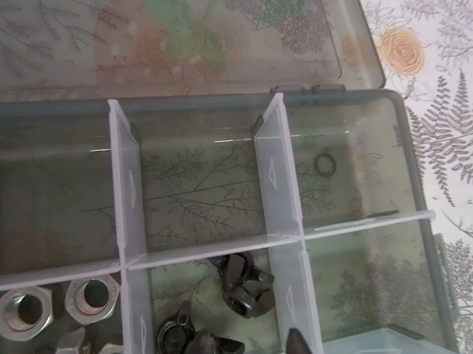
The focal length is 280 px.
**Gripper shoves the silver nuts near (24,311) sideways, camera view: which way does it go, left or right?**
left

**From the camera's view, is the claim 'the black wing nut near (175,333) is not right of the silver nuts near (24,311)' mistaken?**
yes

